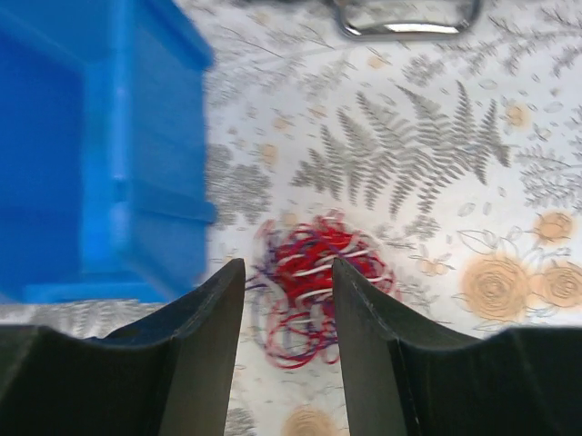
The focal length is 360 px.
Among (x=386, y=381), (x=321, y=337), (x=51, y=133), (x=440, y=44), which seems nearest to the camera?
(x=386, y=381)

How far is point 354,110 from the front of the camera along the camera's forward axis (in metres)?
0.278

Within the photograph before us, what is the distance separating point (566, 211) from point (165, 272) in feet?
0.874

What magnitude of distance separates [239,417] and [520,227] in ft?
0.823

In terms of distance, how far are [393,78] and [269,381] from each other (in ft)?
0.829

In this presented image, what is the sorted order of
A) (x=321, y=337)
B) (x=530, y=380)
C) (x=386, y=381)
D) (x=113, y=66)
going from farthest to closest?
(x=321, y=337), (x=113, y=66), (x=386, y=381), (x=530, y=380)

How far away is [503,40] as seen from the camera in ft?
0.836

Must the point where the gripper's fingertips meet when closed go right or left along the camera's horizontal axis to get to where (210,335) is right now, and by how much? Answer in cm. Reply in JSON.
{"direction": "left", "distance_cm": 1.9}

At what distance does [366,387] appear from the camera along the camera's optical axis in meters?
0.085

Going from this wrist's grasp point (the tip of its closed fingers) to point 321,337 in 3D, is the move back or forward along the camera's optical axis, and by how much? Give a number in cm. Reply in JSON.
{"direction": "forward", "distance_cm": 9.1}

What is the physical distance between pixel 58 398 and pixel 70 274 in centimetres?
32.3

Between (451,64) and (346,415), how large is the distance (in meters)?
0.270

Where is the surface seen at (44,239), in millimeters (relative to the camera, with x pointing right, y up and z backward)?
(-203, -14, -291)

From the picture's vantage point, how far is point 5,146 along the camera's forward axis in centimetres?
26.6

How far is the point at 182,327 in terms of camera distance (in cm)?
7.9

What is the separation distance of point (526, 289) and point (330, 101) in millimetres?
195

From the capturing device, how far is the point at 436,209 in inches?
10.10

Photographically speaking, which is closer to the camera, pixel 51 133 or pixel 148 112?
pixel 148 112

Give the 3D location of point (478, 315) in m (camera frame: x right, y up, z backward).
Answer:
(0.129, -0.064, -0.244)

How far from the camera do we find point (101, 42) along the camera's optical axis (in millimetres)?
315

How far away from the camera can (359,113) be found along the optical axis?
10.88 inches

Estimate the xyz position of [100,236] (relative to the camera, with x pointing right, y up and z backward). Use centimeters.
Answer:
(-17.4, -1.3, -32.3)

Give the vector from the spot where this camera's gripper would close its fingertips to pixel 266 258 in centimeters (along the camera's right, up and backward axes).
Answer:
(-1.8, -0.9, -13.1)

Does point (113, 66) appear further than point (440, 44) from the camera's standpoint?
No

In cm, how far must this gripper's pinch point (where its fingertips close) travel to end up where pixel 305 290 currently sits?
8.0

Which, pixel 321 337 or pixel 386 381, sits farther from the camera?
pixel 321 337

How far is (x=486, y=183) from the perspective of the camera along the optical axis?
0.820 ft
